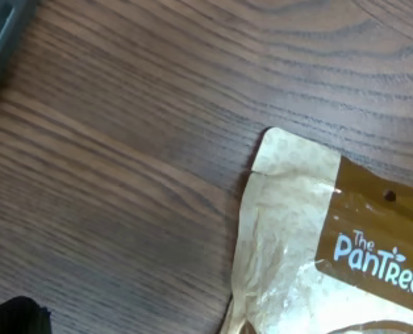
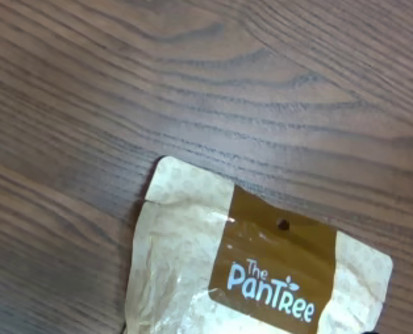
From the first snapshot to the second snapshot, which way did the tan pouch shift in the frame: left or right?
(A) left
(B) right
(A)

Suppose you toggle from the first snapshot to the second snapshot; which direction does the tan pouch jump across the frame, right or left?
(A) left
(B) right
(A)

